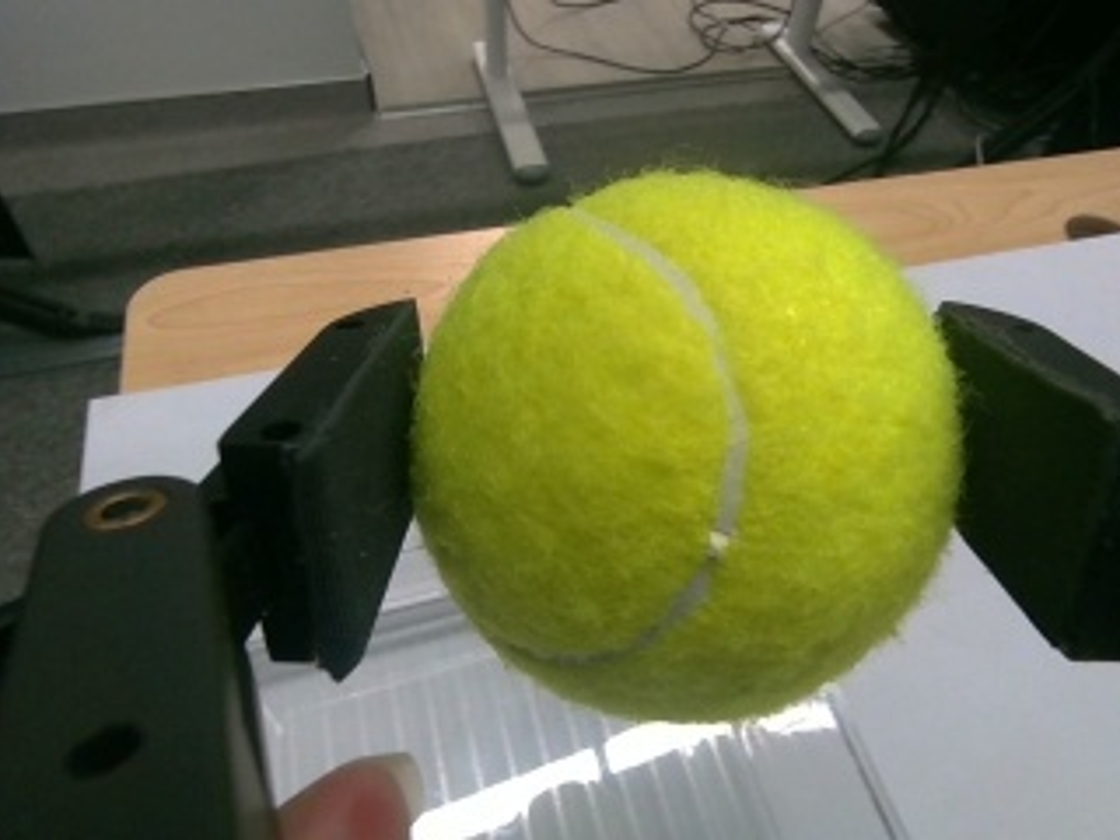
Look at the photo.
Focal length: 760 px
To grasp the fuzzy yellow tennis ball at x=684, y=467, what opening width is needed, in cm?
I'd estimate 6.7 cm.
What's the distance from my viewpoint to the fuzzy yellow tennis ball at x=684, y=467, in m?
Roughly 0.078 m from the viewpoint.
